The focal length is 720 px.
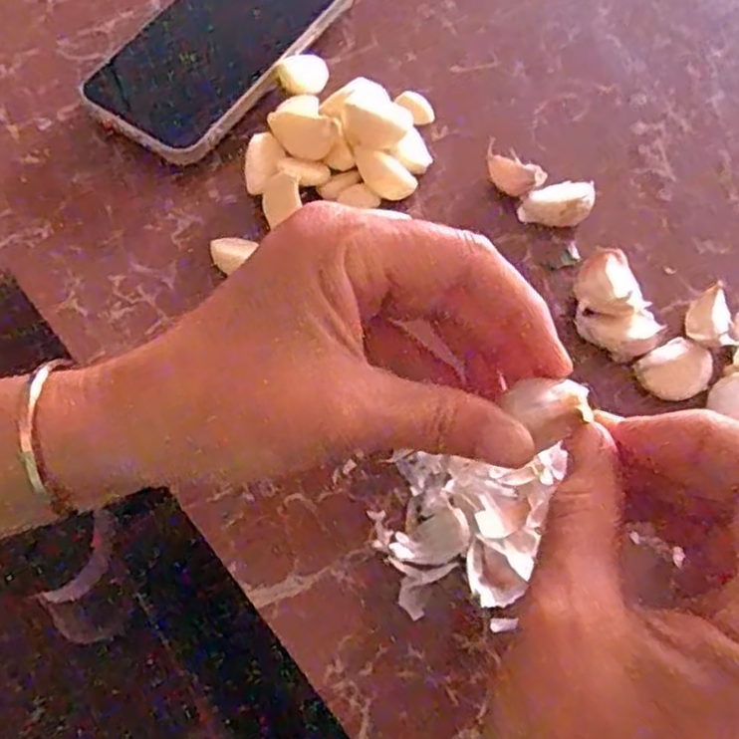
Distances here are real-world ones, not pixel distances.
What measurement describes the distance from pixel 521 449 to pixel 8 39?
363 millimetres

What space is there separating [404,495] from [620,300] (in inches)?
4.79

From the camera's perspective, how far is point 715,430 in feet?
0.61

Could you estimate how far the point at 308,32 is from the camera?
0.36 metres

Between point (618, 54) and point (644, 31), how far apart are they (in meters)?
0.02

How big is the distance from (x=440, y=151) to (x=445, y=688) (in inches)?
9.64

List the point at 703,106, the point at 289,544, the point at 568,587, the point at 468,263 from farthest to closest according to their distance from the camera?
the point at 703,106, the point at 289,544, the point at 468,263, the point at 568,587

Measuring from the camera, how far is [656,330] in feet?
1.02

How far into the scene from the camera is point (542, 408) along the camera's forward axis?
217 mm

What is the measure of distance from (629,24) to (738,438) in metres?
0.30

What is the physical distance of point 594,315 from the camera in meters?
0.31

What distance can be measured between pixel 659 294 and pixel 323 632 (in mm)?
210

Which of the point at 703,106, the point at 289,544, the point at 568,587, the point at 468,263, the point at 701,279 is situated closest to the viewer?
the point at 568,587

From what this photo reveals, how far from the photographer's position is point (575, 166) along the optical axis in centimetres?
35.2

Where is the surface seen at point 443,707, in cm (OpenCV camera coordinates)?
(2.7, 12.3, 26.1)

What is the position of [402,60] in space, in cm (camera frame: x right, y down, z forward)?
(1.8, -16.4, 38.1)

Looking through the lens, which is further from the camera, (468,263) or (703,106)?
(703,106)

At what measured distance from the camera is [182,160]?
13.59 inches

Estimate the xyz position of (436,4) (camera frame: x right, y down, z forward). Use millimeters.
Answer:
(37, -201, 395)

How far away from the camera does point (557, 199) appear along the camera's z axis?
0.33 metres

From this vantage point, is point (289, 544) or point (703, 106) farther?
point (703, 106)

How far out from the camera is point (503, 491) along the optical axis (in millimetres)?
282

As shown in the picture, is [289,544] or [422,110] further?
[422,110]
